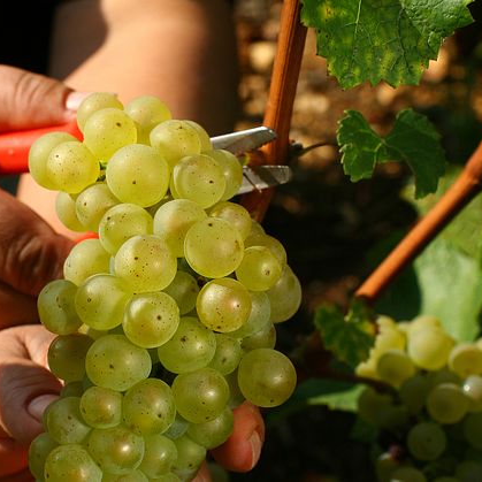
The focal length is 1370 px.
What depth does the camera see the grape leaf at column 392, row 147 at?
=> 35.6cm
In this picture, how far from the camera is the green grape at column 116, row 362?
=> 30.6cm
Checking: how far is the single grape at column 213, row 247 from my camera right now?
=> 30.2cm
